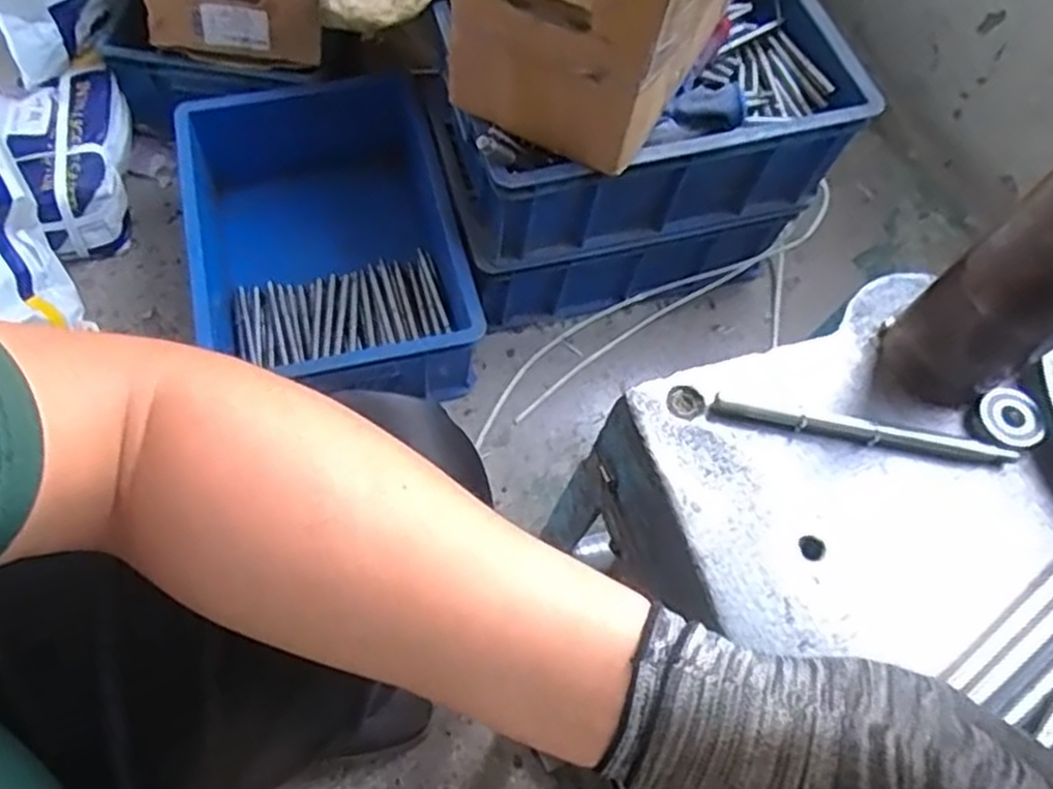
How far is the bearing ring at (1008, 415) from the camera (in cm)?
44.6
